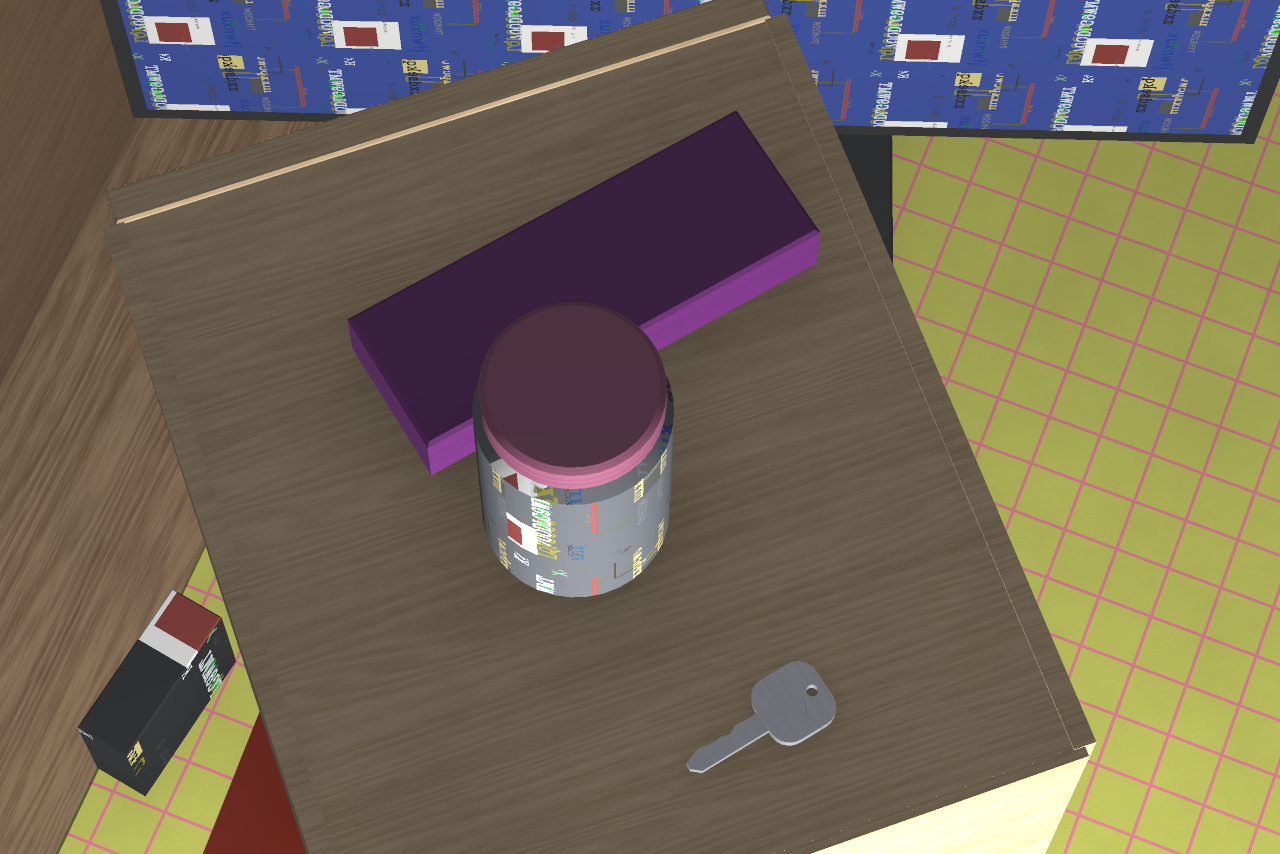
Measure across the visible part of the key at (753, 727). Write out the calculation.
True span ≈ 5.3 cm
Edges: (688, 767), (824, 684)
Span in the image = √((824 - 688)² + (767 - 684)²) = 159 px
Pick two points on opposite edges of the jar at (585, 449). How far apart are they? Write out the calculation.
True span ≈ 6.1 cm
Edges: (476, 449), (672, 449)
Span in the image = 672 - 476 = 196 px
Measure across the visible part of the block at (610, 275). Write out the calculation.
True span ≈ 15.6 cm
Edges: (384, 399), (784, 180)
Span in the image = √((784 - 384)² + (399 - 180)²) = 456 px
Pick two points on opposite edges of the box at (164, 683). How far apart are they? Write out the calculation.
True span ≈ 10.1 cm
Edges: (105, 771), (212, 612)
Span in the image = √((212 - 105)² + (771 - 612)²) = 192 px
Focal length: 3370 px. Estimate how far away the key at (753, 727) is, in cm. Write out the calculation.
Distance from the camera = focal length · true span / span in the image = 3370 · 5.3 / 159 = 112.3 cm
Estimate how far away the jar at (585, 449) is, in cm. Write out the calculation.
Distance from the camera = focal length · true span / span in the image = 3370 · 6.1 / 196 = 104.9 cm
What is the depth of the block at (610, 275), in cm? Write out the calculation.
Distance from the camera = focal length · true span / span in the image = 3370 · 15.6 / 456 = 115.3 cm
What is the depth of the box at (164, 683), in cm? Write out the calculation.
Distance from the camera = focal length · true span / span in the image = 3370 · 10.1 / 192 = 177.3 cm
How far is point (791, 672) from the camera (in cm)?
111.0
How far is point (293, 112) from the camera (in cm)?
177.0
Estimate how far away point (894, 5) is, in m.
1.650
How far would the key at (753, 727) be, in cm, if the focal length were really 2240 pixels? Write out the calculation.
Distance from the camera = focal length · true span / span in the image = 2240 · 5.3 / 159 = 74.7 cm
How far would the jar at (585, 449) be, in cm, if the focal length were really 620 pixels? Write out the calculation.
Distance from the camera = focal length · true span / span in the image = 620 · 6.1 / 196 = 19.3 cm
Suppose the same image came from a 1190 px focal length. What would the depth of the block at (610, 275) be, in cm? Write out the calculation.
Distance from the camera = focal length · true span / span in the image = 1190 · 15.6 / 456 = 40.7 cm
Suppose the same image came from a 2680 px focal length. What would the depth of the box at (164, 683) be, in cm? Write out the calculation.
Distance from the camera = focal length · true span / span in the image = 2680 · 10.1 / 192 = 141.0 cm
